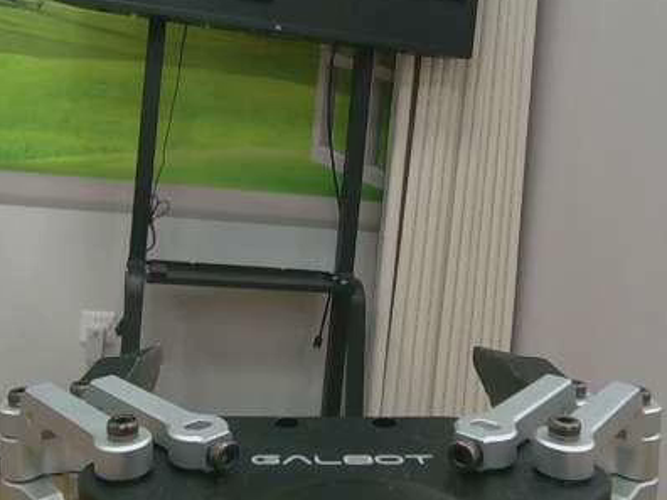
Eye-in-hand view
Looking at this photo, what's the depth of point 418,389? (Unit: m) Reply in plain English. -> Point 418,389 sits about 1.75m away.
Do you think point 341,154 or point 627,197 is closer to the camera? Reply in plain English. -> Point 627,197 sits closer.
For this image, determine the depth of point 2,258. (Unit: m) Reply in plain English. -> Looks like 1.59m.
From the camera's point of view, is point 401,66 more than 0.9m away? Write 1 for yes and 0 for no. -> 1
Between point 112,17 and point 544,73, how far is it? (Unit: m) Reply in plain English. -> roughly 1.11m
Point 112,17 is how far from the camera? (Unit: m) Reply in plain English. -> Depth: 1.57m.
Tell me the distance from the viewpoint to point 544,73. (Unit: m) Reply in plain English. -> About 1.72m from the camera.
